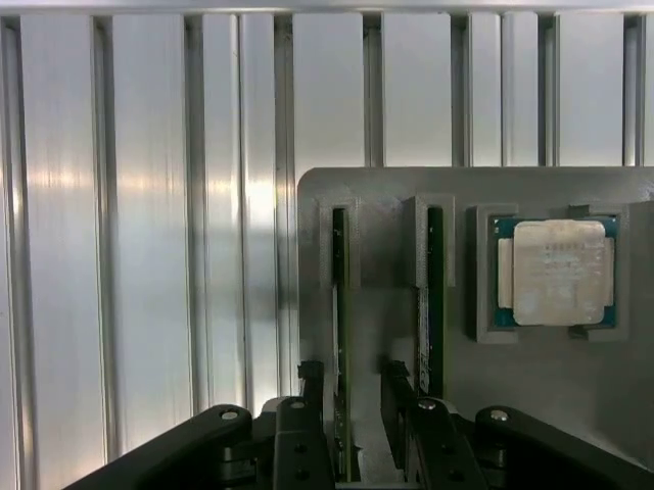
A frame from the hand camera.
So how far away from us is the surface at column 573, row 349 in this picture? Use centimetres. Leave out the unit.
17.8
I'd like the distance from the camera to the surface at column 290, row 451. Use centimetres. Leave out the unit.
8.4
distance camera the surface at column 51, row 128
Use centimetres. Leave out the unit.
17.6
